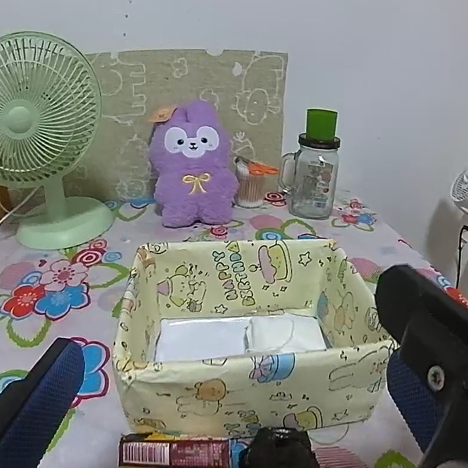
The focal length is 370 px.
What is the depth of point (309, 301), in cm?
37.7
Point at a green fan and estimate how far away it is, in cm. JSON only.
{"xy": [27, 100], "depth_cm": 37.5}
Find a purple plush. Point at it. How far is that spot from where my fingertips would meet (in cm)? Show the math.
Where the fingertips would meet: pixel (232, 333), depth ≈ 13.1 cm
Purple plush: pixel (188, 150), depth ≈ 57.5 cm
Ahead = object depth - fingertip depth = 57.5 - 13.1 = 44.4 cm
Right of the fingertips ≈ -7.2 cm
Down from the fingertips ≈ -17.5 cm
Total distance = √(ahead² + right² + down²) = √(44.4² + (-7.2)² + (-17.5)²) = 48.3 cm
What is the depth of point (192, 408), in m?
0.224
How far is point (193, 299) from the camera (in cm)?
36.1
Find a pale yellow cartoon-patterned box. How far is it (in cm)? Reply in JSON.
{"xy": [313, 389], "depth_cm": 23.1}
